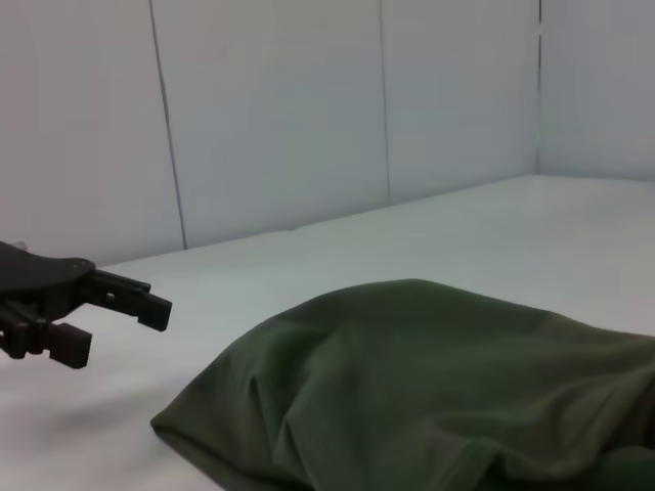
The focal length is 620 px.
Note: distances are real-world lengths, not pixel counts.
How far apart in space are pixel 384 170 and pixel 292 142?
19.1 centimetres

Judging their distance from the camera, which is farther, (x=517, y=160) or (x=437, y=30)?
(x=517, y=160)

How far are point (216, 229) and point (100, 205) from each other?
16.6 cm

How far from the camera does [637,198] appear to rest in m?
0.959

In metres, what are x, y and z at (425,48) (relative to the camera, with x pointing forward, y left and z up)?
(1.085, -0.160, 0.348)

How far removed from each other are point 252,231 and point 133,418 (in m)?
0.563

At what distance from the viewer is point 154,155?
2.771ft

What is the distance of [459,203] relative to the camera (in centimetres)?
104.7

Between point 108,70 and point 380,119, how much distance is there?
1.472ft

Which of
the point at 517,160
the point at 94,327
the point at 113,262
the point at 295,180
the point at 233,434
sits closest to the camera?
the point at 233,434

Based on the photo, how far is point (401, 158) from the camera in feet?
3.595

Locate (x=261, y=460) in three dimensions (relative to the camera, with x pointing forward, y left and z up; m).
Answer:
(0.332, 0.038, -0.113)

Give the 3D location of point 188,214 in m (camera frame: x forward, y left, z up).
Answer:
(0.883, 0.205, 0.048)

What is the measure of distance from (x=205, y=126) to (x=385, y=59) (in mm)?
347

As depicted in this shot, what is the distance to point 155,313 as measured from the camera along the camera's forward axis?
456 millimetres

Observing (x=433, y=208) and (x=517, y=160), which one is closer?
(x=433, y=208)

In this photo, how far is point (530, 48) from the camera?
1.217m

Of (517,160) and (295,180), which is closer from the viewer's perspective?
(295,180)

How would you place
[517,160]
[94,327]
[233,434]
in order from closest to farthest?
[233,434], [94,327], [517,160]

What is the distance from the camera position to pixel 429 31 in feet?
3.551

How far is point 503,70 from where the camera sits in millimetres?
1189

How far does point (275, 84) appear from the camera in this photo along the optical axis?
3.073 ft

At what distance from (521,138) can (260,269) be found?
74.1 centimetres
